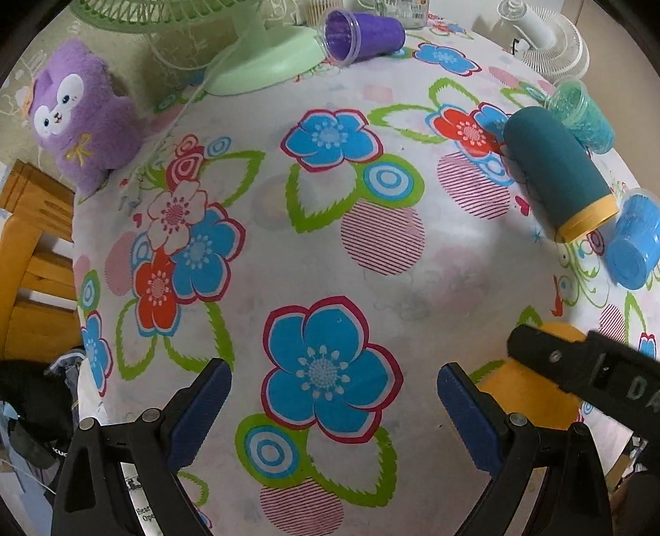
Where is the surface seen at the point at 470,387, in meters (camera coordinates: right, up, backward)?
(0.055, -0.046, -0.083)

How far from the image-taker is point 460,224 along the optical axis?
16.3 cm

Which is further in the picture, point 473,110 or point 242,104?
point 242,104

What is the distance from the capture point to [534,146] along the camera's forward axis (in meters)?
0.135

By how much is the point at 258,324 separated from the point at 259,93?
244mm

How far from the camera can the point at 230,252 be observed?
17.9 cm

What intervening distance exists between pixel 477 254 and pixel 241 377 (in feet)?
0.582

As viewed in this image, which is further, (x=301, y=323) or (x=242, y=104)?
(x=242, y=104)

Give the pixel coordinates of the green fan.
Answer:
[262, 64]

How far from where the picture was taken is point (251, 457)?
0.445 ft

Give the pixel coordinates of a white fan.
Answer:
(546, 39)

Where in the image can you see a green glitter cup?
(582, 113)

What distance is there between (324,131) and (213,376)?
199mm

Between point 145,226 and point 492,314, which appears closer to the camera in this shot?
point 492,314

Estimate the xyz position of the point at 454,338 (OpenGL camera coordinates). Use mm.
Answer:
(77, -43, -144)

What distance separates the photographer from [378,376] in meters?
0.144

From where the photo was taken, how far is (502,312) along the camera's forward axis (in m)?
0.144

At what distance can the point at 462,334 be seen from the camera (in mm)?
144

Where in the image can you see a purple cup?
(362, 34)

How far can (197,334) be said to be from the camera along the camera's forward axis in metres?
0.165

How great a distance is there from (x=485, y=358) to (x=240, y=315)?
16.4 cm

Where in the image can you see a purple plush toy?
(82, 115)
